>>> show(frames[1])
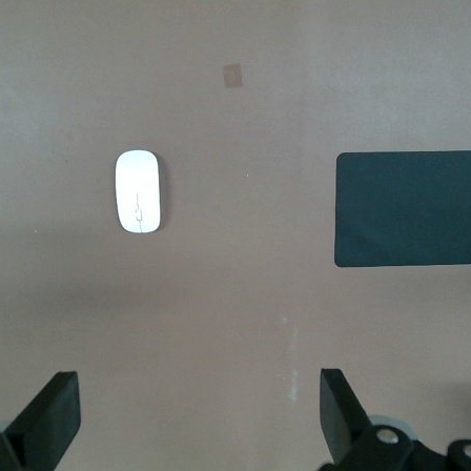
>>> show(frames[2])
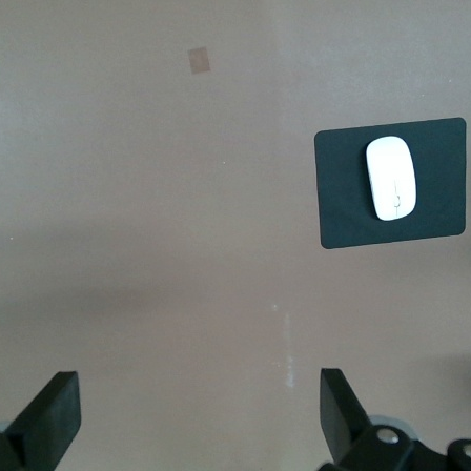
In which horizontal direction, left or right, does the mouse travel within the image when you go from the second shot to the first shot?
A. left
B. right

A

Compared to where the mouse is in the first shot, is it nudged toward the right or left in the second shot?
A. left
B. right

B

